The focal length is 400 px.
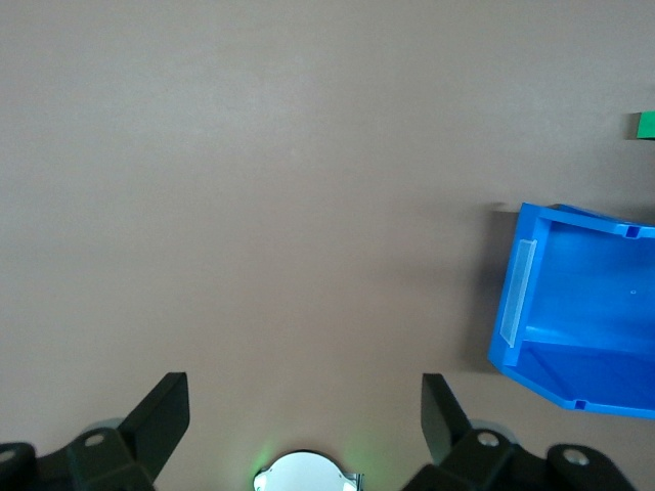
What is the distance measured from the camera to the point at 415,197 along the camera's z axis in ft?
1.85

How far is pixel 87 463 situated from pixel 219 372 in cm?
59.2

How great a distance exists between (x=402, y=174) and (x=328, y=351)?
297 mm

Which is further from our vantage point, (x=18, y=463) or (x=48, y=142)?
(x=48, y=142)

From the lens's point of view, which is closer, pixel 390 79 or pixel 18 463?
pixel 18 463

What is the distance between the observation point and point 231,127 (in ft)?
1.83

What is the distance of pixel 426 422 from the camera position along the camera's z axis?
0.14m

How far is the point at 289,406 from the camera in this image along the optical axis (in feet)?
2.17

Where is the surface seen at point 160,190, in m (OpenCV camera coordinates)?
(-0.253, -0.088, 0.587)

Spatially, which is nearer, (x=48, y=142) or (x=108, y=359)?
(x=48, y=142)

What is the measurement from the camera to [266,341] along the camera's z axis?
0.63m

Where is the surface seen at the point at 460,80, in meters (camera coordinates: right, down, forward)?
(0.172, -0.225, 0.523)

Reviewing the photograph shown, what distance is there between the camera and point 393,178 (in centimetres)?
56.0

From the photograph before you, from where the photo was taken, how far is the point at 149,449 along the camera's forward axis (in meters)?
0.12

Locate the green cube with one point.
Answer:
[645,126]

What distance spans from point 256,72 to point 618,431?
77.8 centimetres

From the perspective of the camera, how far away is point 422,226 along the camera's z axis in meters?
0.57

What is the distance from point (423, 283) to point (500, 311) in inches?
4.52
